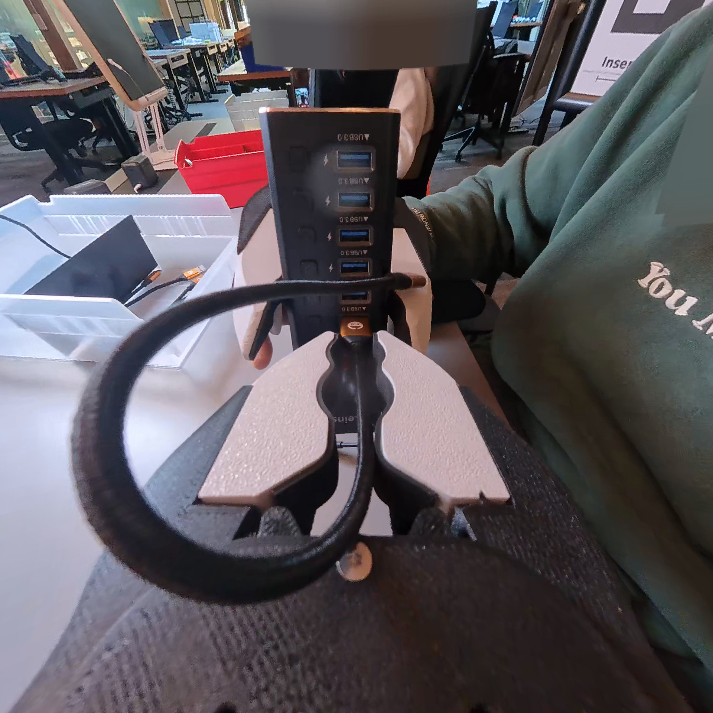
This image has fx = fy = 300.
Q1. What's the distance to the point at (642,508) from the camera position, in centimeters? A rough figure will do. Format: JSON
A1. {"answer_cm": 18}

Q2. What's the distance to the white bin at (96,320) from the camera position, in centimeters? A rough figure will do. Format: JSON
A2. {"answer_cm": 27}

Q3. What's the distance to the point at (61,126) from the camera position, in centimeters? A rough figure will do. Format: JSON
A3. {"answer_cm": 257}

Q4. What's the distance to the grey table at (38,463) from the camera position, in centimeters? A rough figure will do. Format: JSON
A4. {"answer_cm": 26}

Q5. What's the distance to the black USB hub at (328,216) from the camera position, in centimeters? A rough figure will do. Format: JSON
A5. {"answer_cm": 12}

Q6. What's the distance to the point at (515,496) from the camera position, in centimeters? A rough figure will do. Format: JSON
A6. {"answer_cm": 6}

